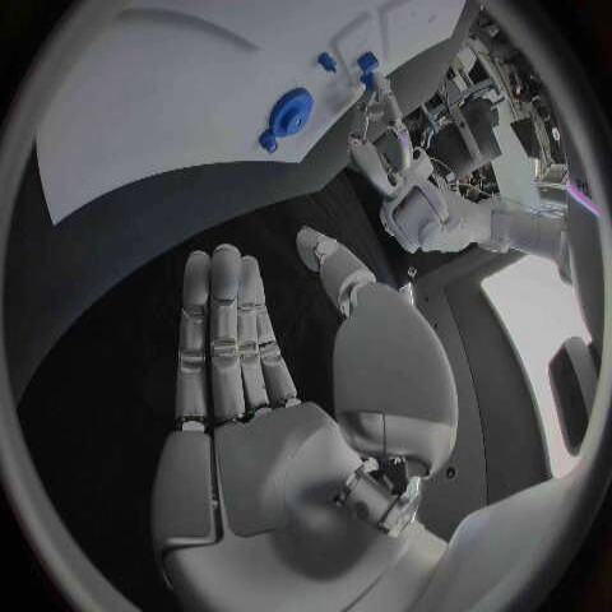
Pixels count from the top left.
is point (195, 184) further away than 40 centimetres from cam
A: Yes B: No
B
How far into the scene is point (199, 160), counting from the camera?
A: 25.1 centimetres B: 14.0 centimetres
B
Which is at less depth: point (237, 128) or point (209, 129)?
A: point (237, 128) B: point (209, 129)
B
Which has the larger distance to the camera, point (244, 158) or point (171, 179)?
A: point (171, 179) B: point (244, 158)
B
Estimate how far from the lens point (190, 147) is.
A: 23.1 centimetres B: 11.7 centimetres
B
